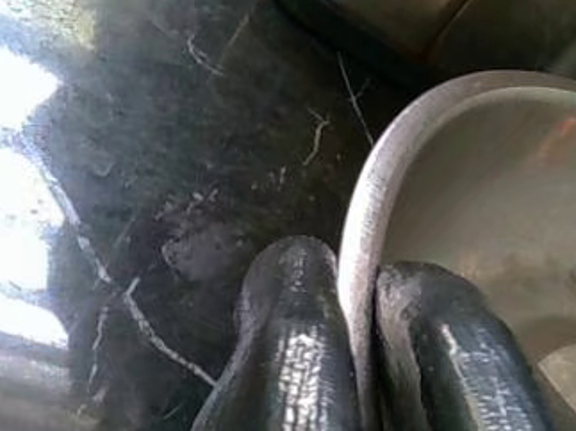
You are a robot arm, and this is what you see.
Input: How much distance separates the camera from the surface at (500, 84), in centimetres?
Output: Approximately 16.7cm.
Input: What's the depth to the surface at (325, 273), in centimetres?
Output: 9.6cm or so.
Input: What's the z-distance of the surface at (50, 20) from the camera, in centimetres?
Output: I'd estimate 16.6cm.
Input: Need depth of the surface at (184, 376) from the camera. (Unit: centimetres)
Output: Looks like 11.8cm.
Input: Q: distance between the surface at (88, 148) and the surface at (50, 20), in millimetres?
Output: Looks like 43mm.
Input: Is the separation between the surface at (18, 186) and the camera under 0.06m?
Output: No.
